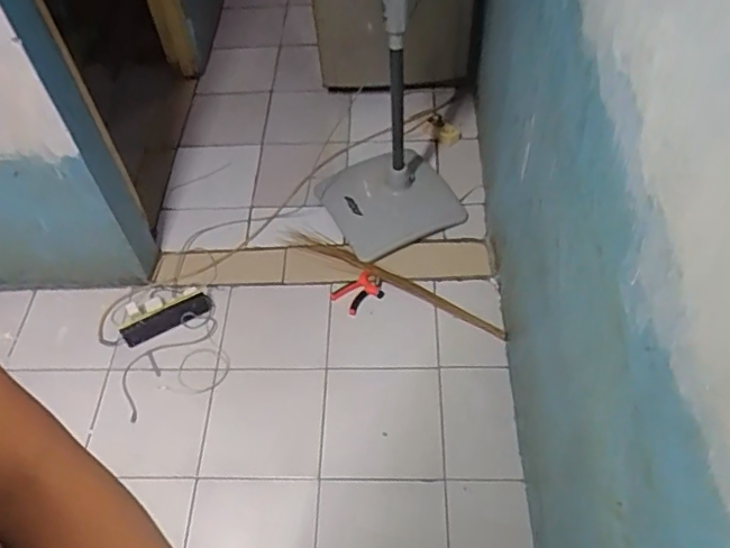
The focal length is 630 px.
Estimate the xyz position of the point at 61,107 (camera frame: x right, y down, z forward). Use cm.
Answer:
(-64.0, -35.1, 132.3)

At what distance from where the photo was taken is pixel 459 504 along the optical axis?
1415 millimetres

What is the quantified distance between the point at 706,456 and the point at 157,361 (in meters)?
1.36

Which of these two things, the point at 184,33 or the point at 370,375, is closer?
the point at 370,375

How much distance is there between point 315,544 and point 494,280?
2.775 feet

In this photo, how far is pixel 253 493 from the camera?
4.739ft

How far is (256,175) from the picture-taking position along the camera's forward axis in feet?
6.78

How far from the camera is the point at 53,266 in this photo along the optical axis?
1.64 m

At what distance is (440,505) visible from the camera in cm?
141.2

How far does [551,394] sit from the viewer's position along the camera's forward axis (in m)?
1.46

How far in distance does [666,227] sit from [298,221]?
1320 mm

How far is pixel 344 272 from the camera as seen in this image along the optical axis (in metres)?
1.79

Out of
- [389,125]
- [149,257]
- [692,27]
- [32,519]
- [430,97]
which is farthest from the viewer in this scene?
[430,97]

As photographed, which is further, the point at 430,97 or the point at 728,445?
the point at 430,97

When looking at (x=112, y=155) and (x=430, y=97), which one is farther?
(x=430, y=97)

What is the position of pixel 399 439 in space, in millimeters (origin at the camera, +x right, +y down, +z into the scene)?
(83, 403, 1509)

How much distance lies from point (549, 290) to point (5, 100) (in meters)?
1.25

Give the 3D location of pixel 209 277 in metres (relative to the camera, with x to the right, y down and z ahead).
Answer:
(-0.449, 0.012, 1.801)

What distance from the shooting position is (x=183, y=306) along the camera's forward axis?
1726mm

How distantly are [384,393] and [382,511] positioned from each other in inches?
11.43

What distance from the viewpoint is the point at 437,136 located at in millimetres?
2133

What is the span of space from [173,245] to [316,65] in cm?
84.4

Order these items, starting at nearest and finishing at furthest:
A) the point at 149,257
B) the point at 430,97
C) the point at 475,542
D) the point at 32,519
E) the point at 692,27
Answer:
the point at 32,519, the point at 692,27, the point at 475,542, the point at 149,257, the point at 430,97
